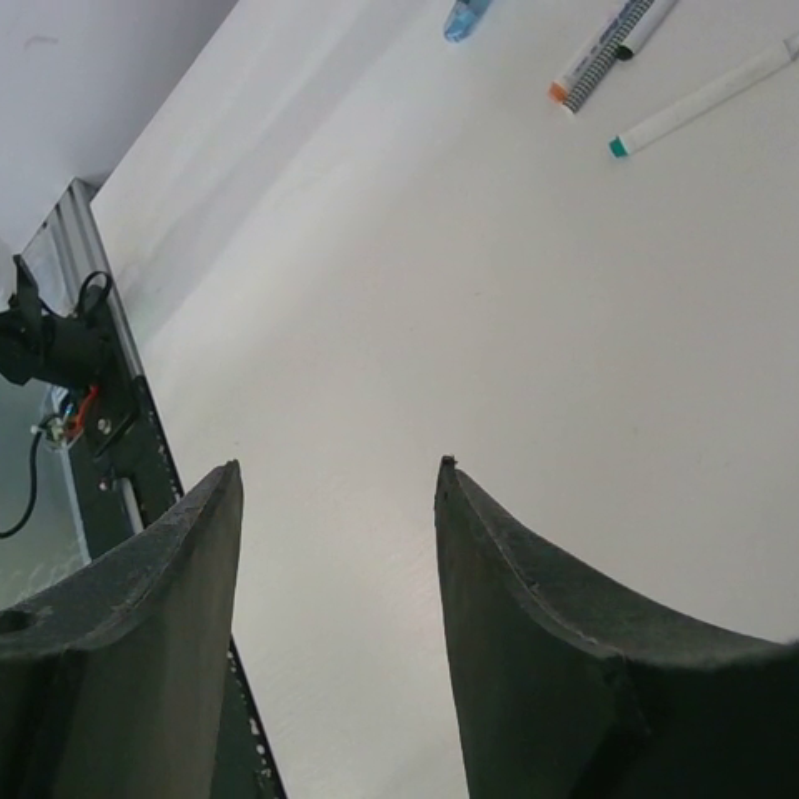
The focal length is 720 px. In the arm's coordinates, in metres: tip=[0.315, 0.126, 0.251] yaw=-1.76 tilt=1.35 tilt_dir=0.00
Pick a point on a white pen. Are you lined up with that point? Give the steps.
White pen: at (779, 54)
Spot straight below the gripper: (676, 597)
Gap right in the picture ≈ 0.096 m
Gap up in the picture ≈ 0.258 m
Picture right, in the arm's axes = (cos(yaw), sin(yaw)) = (cos(-1.76), sin(-1.76)) = (-0.188, -0.982)
Picture up, in the arm's axes = (-sin(yaw), cos(yaw)) = (0.982, -0.188)
Move = gap right * picture right + gap up * picture up = 0.096 * (-0.188, -0.982) + 0.258 * (0.982, -0.188) = (0.235, -0.143) m
Goal = tip + move = (0.315, 0.126) + (0.235, -0.143) = (0.550, -0.017) m
Length of the move = sqrt(0.235^2 + (-0.143)^2) = 0.275 m
Lined up (within 0.02 m)? 0.275 >= 0.02, so no
